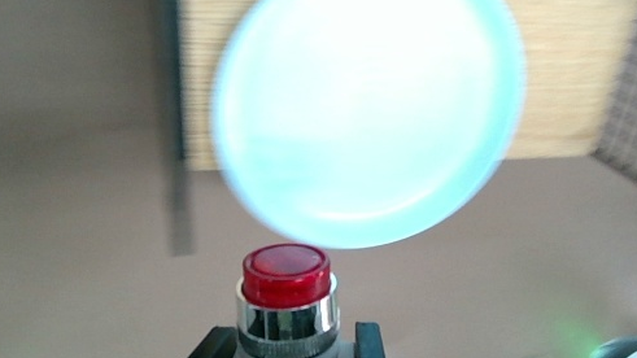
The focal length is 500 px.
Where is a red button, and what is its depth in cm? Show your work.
Location: (284, 275)
Edges: (244, 276), (330, 276)
Size in pixels = 330 - 244 = 86 px
True size ≈ 2.2 cm
Depth = focal length * true size / size in pixels = 500 * 2.2 / 86 = 12.8 cm
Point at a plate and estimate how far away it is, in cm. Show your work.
Location: (370, 78)
Edges: (213, 98), (522, 98)
Size in pixels = 522 - 213 = 309 px
True size ≈ 19.0 cm
Depth = focal length * true size / size in pixels = 500 * 19.0 / 309 = 30.7 cm
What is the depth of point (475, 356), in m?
0.703
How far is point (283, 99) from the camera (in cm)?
29.3
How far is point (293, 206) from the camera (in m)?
0.326
